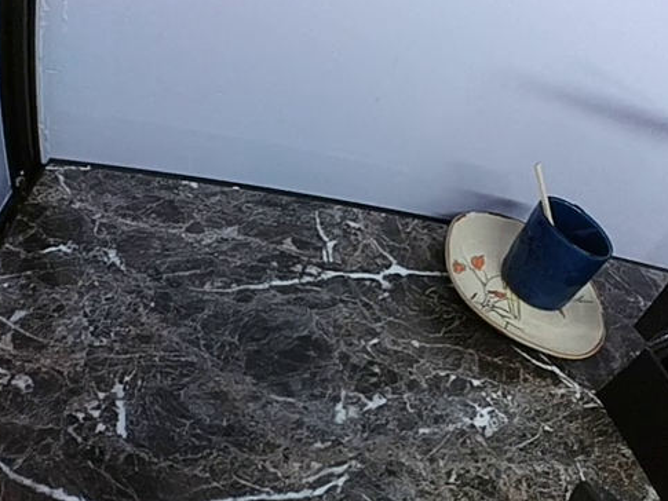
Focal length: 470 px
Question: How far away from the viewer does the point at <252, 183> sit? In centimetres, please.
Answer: 49.4 centimetres

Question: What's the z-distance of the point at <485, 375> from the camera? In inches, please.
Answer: 14.8 inches

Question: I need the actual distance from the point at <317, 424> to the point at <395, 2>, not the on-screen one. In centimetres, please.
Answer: 35.1 centimetres

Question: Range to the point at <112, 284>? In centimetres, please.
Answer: 33.7 centimetres

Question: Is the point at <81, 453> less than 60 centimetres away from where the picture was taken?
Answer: yes

